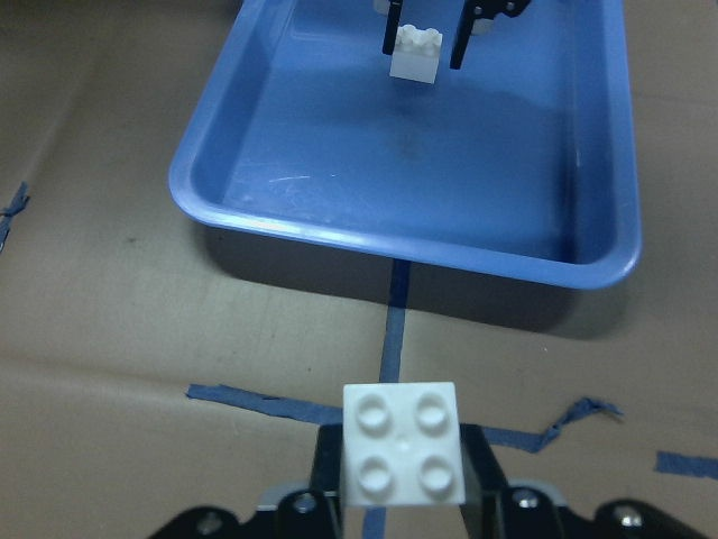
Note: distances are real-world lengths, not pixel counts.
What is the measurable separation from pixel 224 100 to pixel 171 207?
0.238ft

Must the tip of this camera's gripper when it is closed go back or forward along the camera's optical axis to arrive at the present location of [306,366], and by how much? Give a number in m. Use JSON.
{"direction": "forward", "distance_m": 0.108}

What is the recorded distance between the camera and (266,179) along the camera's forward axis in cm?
32.4

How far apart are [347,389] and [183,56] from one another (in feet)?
1.068

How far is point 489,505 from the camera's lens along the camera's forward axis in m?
0.111

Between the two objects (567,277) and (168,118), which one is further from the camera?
(168,118)

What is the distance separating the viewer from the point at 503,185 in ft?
1.057

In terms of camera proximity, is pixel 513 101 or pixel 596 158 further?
pixel 513 101

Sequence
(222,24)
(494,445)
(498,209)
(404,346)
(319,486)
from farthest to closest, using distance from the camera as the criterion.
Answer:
(222,24)
(498,209)
(404,346)
(494,445)
(319,486)

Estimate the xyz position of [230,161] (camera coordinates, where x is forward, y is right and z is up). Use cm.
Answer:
(32.4, -8.4, 6.6)

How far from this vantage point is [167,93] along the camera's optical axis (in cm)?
36.1

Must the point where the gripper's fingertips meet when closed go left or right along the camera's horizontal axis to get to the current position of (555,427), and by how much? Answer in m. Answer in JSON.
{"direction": "right", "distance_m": 0.083}

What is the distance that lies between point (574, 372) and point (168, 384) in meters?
0.208

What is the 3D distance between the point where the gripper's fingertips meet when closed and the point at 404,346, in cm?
11.5

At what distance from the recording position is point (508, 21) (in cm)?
39.5

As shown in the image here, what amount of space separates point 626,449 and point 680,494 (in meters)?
0.029

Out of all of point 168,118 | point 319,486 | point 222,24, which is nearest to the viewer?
point 319,486

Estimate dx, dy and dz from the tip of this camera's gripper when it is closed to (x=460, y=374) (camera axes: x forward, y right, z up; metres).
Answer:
(0.106, 0.038, 0.005)

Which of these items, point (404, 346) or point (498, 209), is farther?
point (498, 209)

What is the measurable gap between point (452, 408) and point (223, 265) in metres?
0.190

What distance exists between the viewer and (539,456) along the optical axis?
24.8 centimetres

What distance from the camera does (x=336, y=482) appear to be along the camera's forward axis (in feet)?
0.386

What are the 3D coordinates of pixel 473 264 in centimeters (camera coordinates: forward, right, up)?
(26.0, 5.4, 0.1)

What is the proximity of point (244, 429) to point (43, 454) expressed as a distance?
3.79 inches

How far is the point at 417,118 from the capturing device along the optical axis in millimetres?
348

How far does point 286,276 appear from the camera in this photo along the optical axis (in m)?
0.292

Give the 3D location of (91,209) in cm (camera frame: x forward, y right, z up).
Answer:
(31.4, -16.7, 3.4)
